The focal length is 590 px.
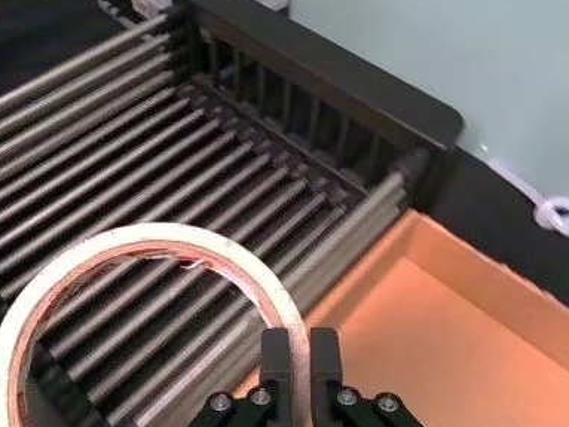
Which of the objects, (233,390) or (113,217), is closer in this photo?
(233,390)

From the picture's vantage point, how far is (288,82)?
1.165 ft

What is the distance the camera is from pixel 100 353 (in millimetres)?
301

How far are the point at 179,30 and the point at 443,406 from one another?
0.931ft

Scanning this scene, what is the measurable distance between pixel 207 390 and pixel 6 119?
0.203m

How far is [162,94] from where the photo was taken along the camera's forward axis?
423mm

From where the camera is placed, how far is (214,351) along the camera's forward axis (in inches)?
9.18

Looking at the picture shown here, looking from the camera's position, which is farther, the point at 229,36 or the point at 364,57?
the point at 364,57

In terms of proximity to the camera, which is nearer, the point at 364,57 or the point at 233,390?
the point at 233,390

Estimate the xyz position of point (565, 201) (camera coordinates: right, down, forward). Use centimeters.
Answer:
(17.7, -0.8, 37.0)

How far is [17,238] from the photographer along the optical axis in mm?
343

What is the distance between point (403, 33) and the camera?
399 millimetres

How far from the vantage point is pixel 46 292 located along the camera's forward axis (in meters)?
0.185

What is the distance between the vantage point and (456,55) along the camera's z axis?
14.86 inches

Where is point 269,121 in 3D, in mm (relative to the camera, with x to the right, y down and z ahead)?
(-10, -64, 399)

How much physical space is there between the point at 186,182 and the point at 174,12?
0.370 ft

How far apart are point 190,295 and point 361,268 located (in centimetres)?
9.8
